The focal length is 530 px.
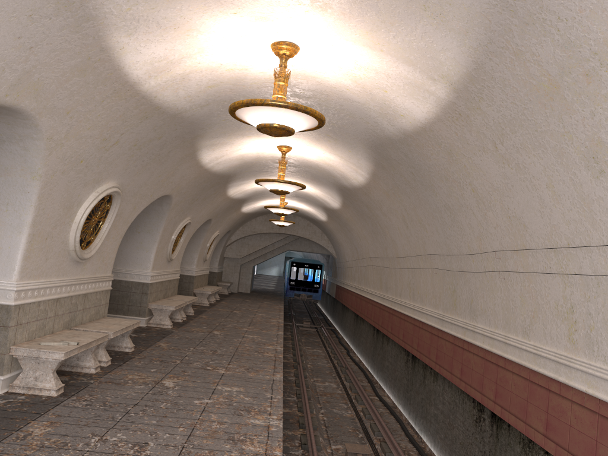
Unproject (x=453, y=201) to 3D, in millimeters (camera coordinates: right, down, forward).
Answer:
(1964, -348, 6925)

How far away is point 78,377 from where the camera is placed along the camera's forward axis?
6846 millimetres

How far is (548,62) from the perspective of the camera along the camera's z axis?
361cm

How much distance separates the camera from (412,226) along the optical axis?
9.43 metres

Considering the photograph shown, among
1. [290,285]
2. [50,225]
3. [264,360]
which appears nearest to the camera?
[50,225]

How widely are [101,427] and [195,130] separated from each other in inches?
179

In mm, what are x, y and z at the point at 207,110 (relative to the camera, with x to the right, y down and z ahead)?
(-1350, -1649, 7366)

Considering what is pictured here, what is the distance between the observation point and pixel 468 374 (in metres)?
7.08

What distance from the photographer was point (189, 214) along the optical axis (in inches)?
524

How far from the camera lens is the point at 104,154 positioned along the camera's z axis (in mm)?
6647

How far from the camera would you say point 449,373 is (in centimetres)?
784

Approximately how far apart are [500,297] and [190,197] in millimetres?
7857

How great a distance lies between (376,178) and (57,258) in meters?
5.42

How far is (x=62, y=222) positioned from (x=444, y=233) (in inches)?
209

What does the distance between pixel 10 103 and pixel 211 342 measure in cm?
711

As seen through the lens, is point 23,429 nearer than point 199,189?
Yes

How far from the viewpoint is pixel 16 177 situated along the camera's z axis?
5.64 metres

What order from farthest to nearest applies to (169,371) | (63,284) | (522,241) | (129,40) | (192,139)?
(192,139)
(169,371)
(63,284)
(522,241)
(129,40)

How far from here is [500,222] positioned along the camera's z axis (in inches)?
229

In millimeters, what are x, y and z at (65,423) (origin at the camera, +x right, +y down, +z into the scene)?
(-2316, 1890, 5103)

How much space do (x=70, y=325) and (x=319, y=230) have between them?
1762cm

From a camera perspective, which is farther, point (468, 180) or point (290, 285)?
point (290, 285)

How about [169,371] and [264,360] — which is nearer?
[169,371]
